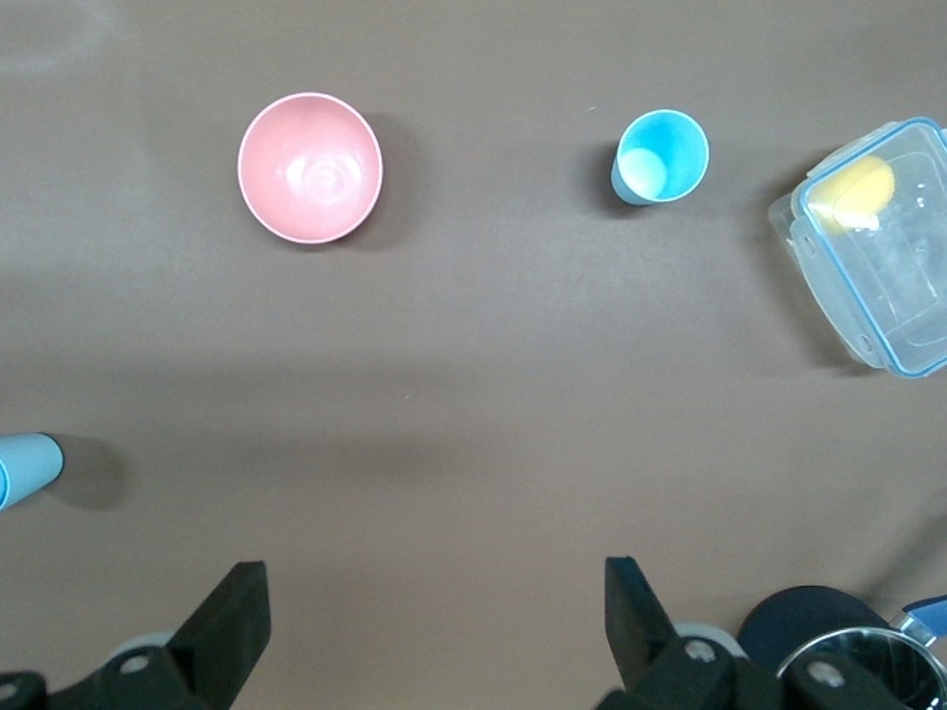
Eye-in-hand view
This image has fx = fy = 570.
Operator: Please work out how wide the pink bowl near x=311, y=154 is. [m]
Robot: ~0.133 m
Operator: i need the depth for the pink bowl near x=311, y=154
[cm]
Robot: ~55.5 cm
